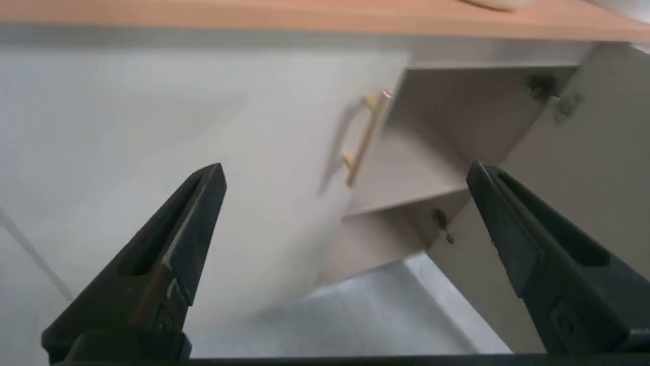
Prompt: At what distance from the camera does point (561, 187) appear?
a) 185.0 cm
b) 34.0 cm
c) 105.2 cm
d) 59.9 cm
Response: d) 59.9 cm

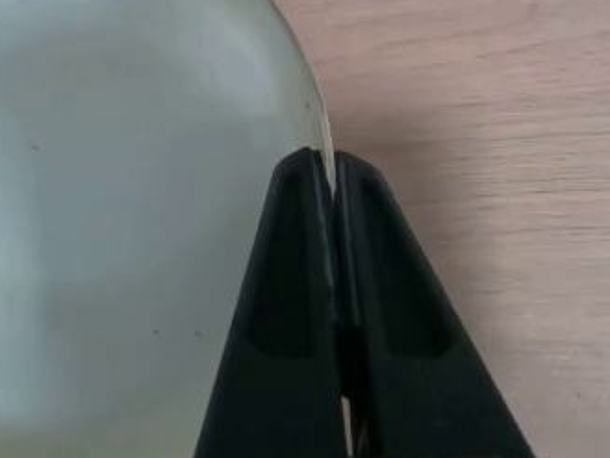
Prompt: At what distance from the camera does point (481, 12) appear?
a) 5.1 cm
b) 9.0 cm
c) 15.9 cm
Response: c) 15.9 cm

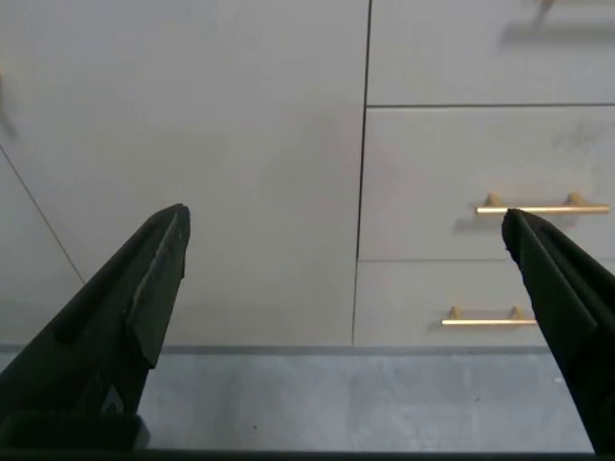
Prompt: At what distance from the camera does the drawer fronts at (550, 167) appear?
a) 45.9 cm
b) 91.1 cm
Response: a) 45.9 cm

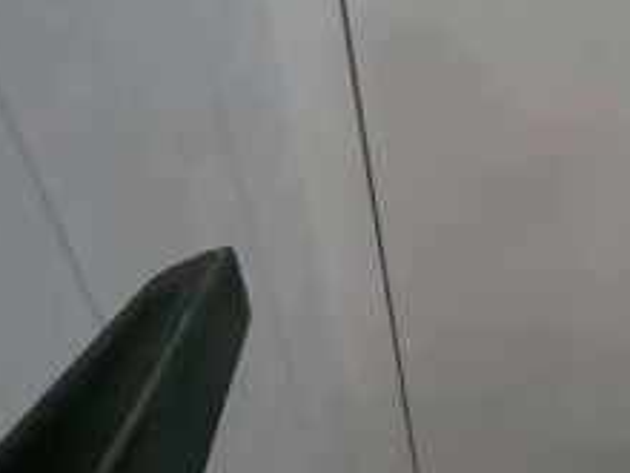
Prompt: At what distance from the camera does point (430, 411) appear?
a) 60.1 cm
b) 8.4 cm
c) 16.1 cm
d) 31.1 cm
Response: a) 60.1 cm

